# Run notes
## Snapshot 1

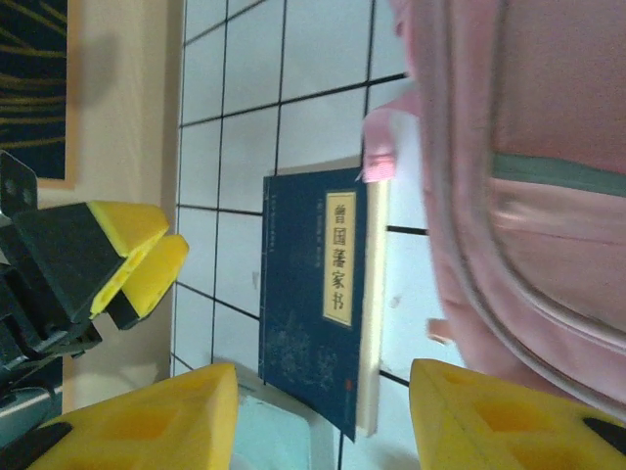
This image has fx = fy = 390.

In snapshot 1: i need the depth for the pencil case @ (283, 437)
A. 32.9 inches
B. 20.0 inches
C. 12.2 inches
C
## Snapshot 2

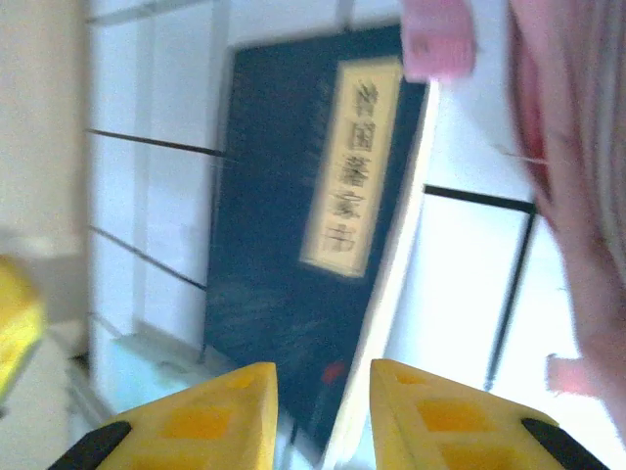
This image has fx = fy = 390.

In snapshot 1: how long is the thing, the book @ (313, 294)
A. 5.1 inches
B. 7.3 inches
B
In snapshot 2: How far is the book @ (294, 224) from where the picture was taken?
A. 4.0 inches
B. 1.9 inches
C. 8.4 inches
C
